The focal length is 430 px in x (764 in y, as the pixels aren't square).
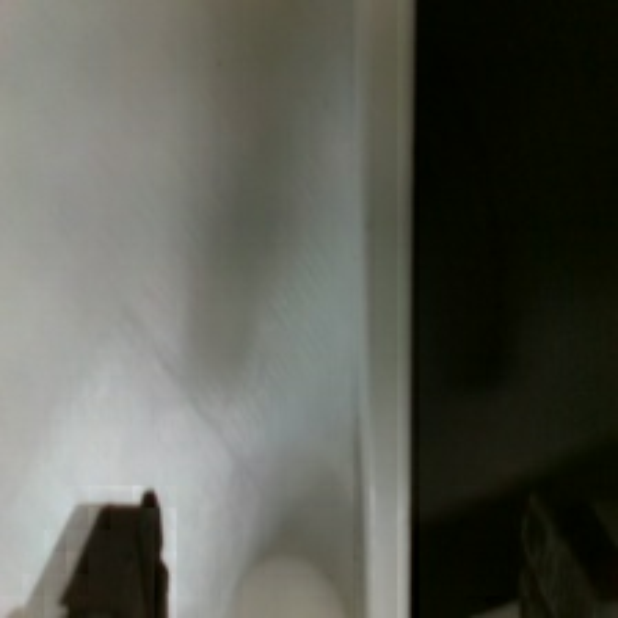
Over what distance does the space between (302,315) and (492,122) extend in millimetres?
48

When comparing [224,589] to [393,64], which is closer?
[393,64]

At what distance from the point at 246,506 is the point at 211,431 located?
1.5cm

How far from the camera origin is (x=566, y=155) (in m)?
0.096

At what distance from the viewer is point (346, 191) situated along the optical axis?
0.096m

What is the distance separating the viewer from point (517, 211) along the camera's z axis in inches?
3.88

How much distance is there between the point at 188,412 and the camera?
10.8 centimetres

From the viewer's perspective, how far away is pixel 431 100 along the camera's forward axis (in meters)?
0.094

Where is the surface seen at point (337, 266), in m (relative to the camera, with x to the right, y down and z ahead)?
(0.006, -0.005, 0.100)

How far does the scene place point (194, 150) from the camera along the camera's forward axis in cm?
9.5

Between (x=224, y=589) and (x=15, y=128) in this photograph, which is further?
(x=224, y=589)

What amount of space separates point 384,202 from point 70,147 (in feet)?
0.227

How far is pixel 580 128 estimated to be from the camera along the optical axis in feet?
0.311

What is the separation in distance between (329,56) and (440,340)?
1.79 inches

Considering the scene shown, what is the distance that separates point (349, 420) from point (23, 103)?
0.083 m

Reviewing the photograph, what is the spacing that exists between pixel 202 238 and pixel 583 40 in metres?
0.085

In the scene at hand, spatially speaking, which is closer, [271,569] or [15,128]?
[15,128]

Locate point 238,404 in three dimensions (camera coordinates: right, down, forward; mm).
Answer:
(-18, 14, 107)

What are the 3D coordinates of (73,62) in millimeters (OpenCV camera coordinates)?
(-51, -29, 92)

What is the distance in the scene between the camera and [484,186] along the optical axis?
0.098 m

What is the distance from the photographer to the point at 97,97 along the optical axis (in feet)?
0.307
